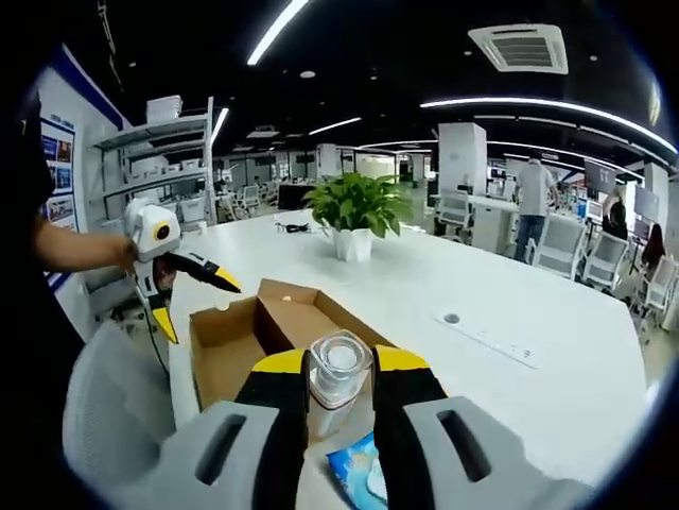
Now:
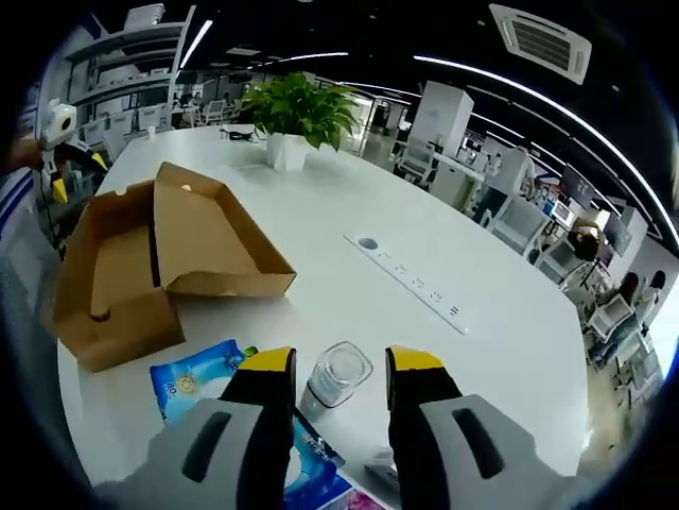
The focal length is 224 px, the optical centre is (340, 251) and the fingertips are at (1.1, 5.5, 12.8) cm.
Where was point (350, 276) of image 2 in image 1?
[448, 351]
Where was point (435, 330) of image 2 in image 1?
[516, 374]
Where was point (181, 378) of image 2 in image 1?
[357, 457]
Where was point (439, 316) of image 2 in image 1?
[518, 361]
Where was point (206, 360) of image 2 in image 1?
[369, 441]
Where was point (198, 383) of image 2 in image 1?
[369, 457]
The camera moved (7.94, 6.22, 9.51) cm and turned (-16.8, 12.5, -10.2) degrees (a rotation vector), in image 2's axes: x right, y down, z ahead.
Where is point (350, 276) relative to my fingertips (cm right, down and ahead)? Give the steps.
Same point in image 1: (448, 351)
Lens distortion: too large to triangulate
Estimated depth ≈ 36.1 cm
Right of the camera = (x − centre x) × depth / focal length = (350 − 340) × 36.1 / 224 = 1.6 cm
Down from the camera = (y − centre y) × depth / focal length = (276 − 251) × 36.1 / 224 = 4.0 cm
Offset = (right, down, depth) − fingertips = (1.6, 4.0, 36.1) − (1.1, 5.5, 12.8) = (0.5, -1.5, 23.3) cm
Would the fingertips close on that exact spot? no
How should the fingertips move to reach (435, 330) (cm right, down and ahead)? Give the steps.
Same point in image 1: (516, 374)
Lens distortion: too large to triangulate
Estimated depth ≈ 30.3 cm
Right of the camera ≈ 14.4 cm
Down from the camera ≈ 12.1 cm
Offset = (right, down, depth) − fingertips = (14.4, 12.1, 30.3) − (1.1, 5.5, 12.8) = (13.3, 6.6, 17.5) cm
Would the fingertips close on that exact spot? no
